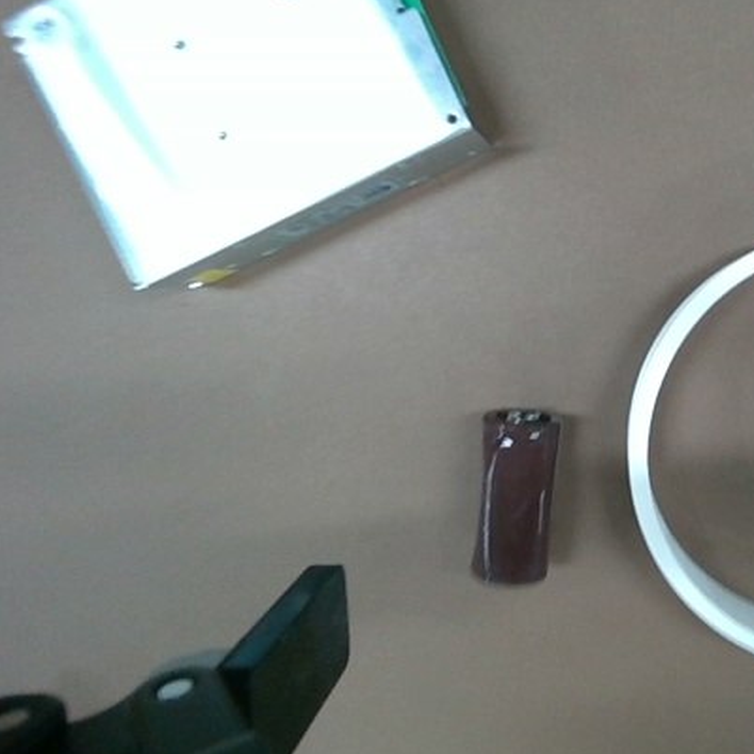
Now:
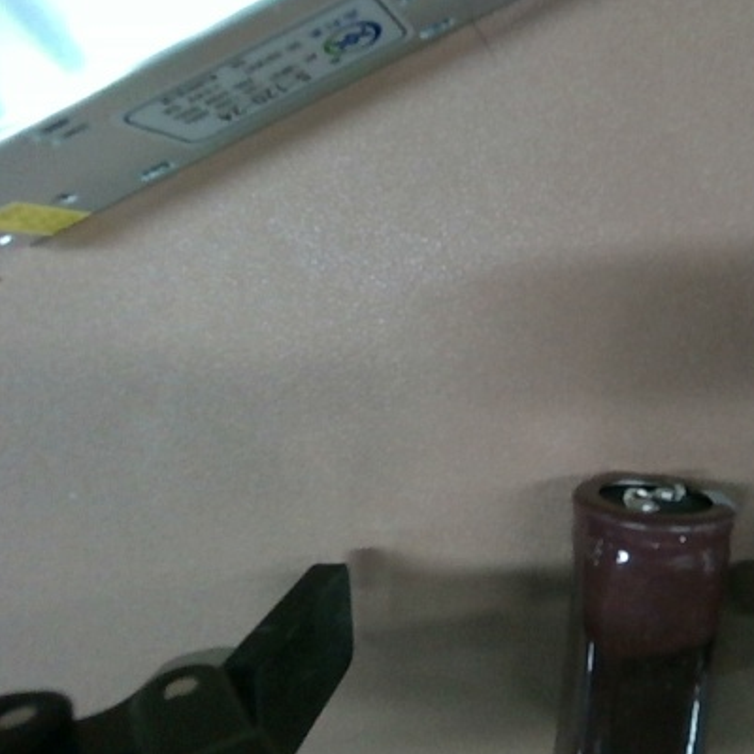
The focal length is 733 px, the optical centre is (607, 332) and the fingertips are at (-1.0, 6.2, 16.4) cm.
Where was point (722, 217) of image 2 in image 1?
[564, 276]
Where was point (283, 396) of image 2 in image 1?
[336, 368]
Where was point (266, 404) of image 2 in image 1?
[327, 372]
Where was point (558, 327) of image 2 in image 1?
[480, 332]
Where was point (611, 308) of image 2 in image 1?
[507, 322]
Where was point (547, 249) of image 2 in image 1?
[474, 292]
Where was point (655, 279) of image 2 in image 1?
[529, 307]
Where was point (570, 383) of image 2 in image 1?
[486, 361]
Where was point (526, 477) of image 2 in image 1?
[463, 411]
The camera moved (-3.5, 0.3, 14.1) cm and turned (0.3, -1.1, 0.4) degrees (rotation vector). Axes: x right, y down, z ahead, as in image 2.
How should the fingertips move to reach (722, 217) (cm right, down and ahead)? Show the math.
In image 1: (564, 276)
Lens distortion: small
With the camera's turn undone = (564, 276) rotated by (-0.3, 1.1, -0.4) degrees = (578, 280)
Parallax in x = 578 − 722 = -144 px
Pixels from centre = 578 − 607 = -29 px
Depth = (focal length × move right − pixels from centre × move ahead) ÷ parallax = (733 × (-3.5) − (-29) × 14.1) ÷ (-144) = (-2565.5 − (-408.9)) ÷ (-144) = -2156.6 ÷ (-144) = 15.0 cm
Right of the camera = (x − centre x) × depth ÷ focal length = (722 − 607) × 15.0 ÷ 733 = 2.4 cm
Down from the camera = (y − centre y) × depth ÷ focal length = (217 − 332) × 15.0 ÷ 733 = -2.4 cm
From the fingertips = (right, down, depth) − fingertips = (2.4, -2.4, 15.0) − (-1.0, 6.2, 16.4) = (3.4, -8.6, -1.4) cm
Between the fingers? no
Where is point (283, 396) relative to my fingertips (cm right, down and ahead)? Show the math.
In image 1: (336, 368)
Lens distortion: small
With the camera's turn undone = (336, 368) rotated by (-0.3, 1.1, -0.4) degrees = (352, 373)
Parallax in x = 352 − 283 = 69 px
Pixels from centre = 352 − 607 = -255 px
Depth = (focal length × move right − pixels from centre × move ahead) ÷ parallax = (733 × (-3.5) − (-255) × 14.1) ÷ 69 = (-2565.5 − (-3595.5)) ÷ 69 = 1030 ÷ 69 = 14.9 cm
Right of the camera = (x − centre x) × depth ÷ focal length = (283 − 607) × 14.9 ÷ 733 = -6.6 cm
Down from the camera = (y − centre y) × depth ÷ focal length = (396 − 332) × 14.9 ÷ 733 = 1.3 cm
From the fingertips = (right, down, depth) − fingertips = (-6.6, 1.3, 14.9) − (-1.0, 6.2, 16.4) = (-5.6, -4.9, -1.5) cm
Between the fingers? no
